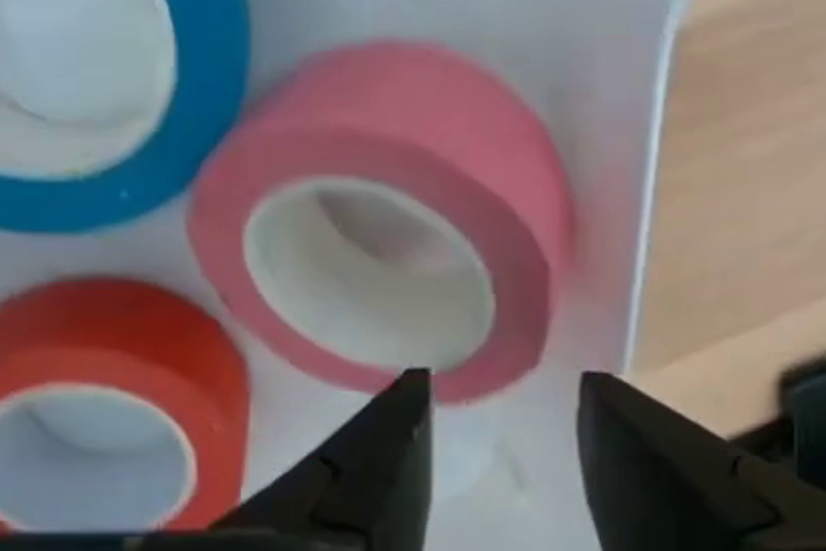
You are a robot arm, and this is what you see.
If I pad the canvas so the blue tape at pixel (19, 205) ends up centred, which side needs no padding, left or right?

Right.

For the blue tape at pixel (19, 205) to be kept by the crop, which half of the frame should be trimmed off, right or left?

Right.

